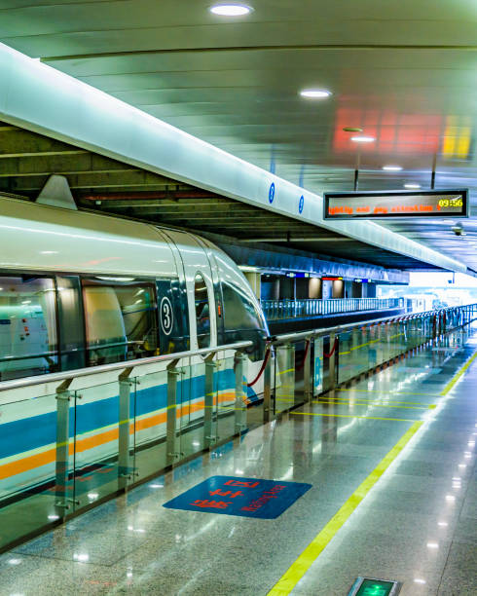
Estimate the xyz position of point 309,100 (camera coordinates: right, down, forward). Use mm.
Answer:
(752, -2101, 8109)

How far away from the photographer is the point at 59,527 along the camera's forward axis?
18.6ft

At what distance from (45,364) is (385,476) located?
3.79 metres

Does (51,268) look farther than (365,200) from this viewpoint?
No

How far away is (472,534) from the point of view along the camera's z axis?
5.62 m

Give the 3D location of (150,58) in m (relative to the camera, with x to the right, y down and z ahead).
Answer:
(-0.77, -2.08, 6.63)

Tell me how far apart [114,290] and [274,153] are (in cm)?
341

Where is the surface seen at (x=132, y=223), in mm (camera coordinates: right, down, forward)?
(-1525, -1075, 10984)

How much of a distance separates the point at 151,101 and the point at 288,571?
5.34 m

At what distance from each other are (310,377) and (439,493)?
558cm

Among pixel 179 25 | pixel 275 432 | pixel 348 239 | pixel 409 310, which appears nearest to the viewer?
pixel 179 25

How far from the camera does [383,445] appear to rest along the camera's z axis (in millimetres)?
8805

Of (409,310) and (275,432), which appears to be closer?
(275,432)

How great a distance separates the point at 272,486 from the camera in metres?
6.91

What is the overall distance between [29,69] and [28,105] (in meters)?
0.32

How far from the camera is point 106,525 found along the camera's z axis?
225 inches

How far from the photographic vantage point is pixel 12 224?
801cm

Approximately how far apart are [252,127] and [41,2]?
174 inches

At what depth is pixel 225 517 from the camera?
19.6ft

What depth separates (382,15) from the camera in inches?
215

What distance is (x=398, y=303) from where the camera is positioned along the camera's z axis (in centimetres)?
6744

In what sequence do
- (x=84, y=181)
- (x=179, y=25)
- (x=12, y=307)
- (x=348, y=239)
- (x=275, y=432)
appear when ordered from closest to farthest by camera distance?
(x=179, y=25) < (x=12, y=307) < (x=275, y=432) < (x=84, y=181) < (x=348, y=239)

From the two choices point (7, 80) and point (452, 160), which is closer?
point (7, 80)
